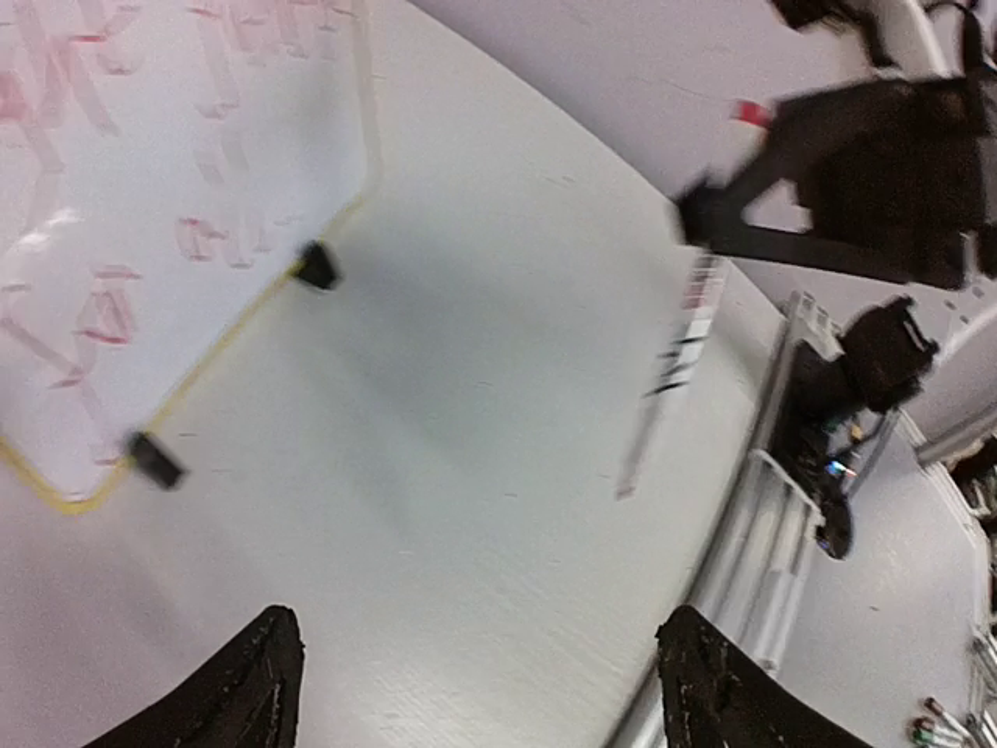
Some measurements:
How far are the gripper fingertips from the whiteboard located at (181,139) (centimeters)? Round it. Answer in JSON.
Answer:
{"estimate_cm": 22}
